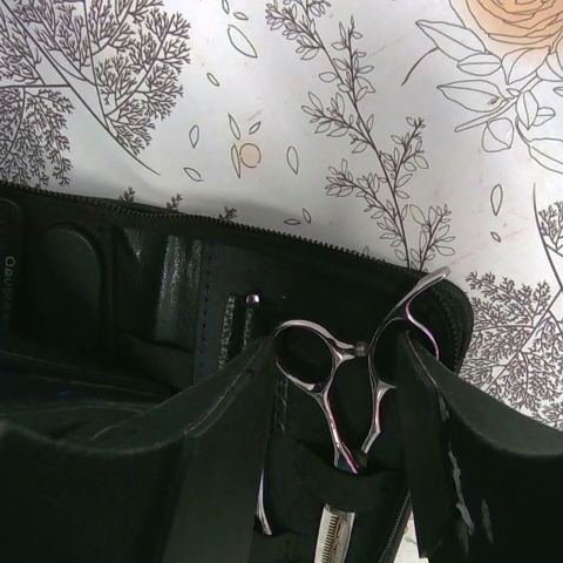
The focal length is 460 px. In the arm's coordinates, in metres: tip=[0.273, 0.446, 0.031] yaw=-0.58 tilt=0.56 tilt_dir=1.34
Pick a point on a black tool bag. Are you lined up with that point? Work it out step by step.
Black tool bag: pixel (147, 433)
Where the gripper would land: (335, 345)
Error right in the image ≈ -0.013 m
Error up in the image ≈ 0.023 m, after correcting for the viewing angle (in raw pixels, the point is below the landing spot)
Image right, in the arm's axes = (cos(yaw), sin(yaw)) = (cos(-0.58), sin(-0.58)) = (0.836, -0.548)
Image up, in the arm's axes = (-sin(yaw), cos(yaw)) = (0.548, 0.836)
Move = error right × image right + error up × image up = -0.013 × (0.836, -0.548) + 0.023 × (0.548, 0.836) = (0.002, 0.026) m
Goal = tip + move = (0.273, 0.446) + (0.002, 0.026) = (0.275, 0.472) m
Distance to move = √(0.002² + 0.026²) = 0.026 m
Lined up (within 0.02 m)? 0.026 ≥ 0.02, so no
